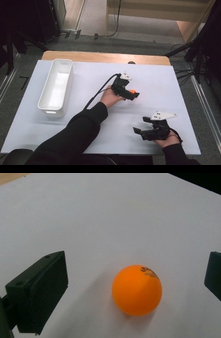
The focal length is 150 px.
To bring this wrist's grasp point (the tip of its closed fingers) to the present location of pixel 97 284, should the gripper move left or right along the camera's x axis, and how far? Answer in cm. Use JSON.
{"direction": "left", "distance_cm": 2.9}

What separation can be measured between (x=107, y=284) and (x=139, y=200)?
147mm

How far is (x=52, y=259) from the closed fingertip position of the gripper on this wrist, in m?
0.055

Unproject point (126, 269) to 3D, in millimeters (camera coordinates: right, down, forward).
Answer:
(12, 11, 116)

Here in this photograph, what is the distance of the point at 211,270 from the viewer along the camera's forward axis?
8.7cm

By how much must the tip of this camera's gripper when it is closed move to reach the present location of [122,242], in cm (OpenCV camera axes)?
(-0.3, -1.8, 6.4)

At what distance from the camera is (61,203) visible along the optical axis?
0.665ft

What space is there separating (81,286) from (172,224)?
146 mm

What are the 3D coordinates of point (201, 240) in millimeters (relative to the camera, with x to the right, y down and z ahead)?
(120, -21, 189)

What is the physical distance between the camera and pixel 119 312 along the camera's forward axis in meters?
0.128

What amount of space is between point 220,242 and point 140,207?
4.64 inches

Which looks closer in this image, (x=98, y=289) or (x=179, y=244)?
(x=98, y=289)

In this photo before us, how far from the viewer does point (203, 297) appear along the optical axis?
0.469 feet

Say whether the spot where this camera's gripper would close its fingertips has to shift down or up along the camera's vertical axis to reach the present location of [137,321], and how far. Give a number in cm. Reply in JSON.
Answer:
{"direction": "down", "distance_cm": 5.4}

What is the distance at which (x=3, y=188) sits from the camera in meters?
0.209

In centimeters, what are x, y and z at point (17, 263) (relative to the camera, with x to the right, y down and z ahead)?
(-8.8, 0.7, 14.7)

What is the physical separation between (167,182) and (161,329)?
0.246 metres

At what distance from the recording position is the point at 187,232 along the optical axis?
0.640 feet

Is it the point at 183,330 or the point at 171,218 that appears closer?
the point at 183,330

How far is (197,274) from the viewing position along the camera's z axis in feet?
0.518

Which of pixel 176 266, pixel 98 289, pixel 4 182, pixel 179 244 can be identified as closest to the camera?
pixel 98 289

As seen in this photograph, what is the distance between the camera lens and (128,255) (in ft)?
0.538

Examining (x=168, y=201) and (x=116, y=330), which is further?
(x=168, y=201)

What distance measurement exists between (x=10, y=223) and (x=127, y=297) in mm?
157

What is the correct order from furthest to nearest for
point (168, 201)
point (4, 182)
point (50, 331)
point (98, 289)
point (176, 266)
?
point (4, 182), point (168, 201), point (176, 266), point (98, 289), point (50, 331)

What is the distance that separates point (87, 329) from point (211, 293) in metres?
0.126

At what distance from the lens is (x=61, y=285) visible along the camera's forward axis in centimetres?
8.9
